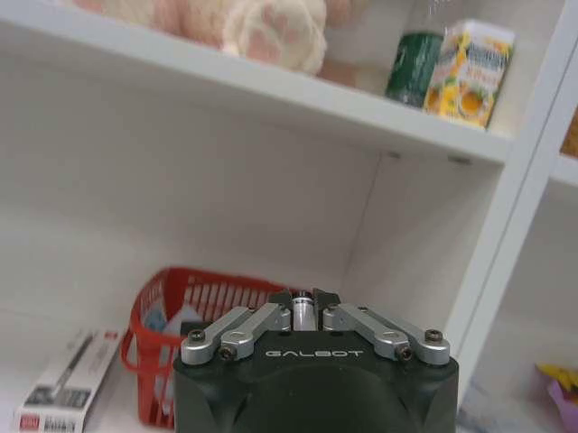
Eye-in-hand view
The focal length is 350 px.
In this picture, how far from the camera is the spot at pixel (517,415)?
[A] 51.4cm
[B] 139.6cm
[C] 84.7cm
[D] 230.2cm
A

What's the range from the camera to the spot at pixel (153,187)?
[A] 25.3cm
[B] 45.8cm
B

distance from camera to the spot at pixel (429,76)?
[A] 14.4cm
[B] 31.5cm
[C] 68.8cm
B

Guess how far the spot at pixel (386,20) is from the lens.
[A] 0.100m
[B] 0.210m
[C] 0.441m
C

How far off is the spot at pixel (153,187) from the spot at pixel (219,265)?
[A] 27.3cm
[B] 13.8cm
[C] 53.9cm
B

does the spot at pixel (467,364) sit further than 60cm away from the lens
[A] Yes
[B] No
B

